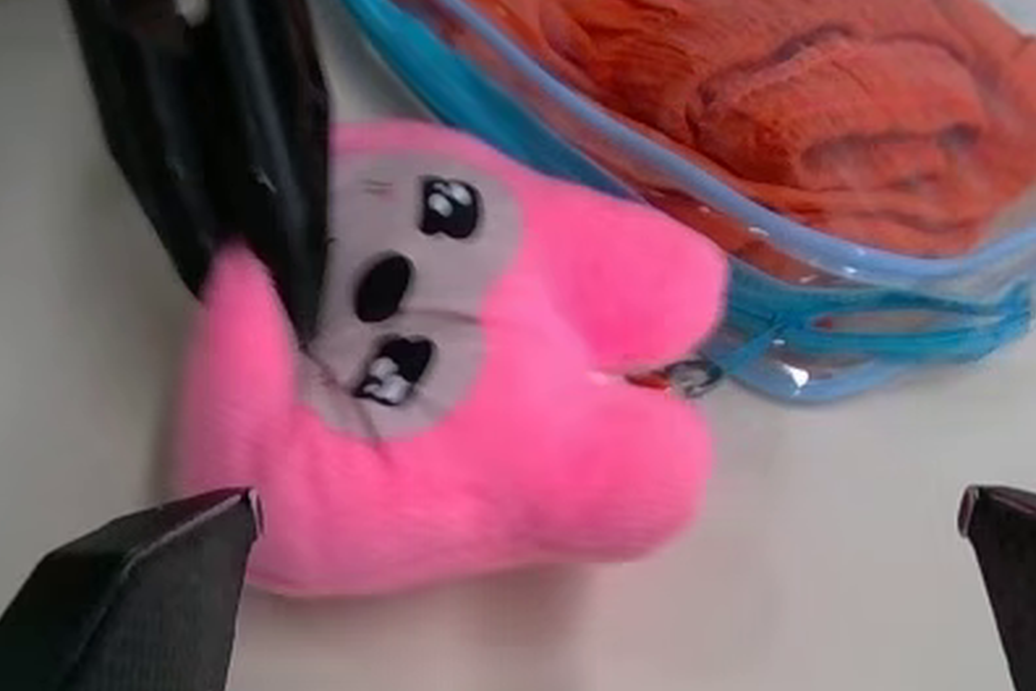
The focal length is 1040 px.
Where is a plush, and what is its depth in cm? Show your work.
Location: (461, 430)
Edge pixels: (191, 345), (629, 383)
Apparent span = √((629 - 191)² + (383 - 345)²) = 440 px
Real span ≈ 7.1 cm
Depth = focal length · real span / apparent span = 1040 · 7.1 / 440 = 16.8 cm
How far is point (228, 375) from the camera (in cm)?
15.7
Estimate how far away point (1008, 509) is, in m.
0.10
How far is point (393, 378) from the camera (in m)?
0.16
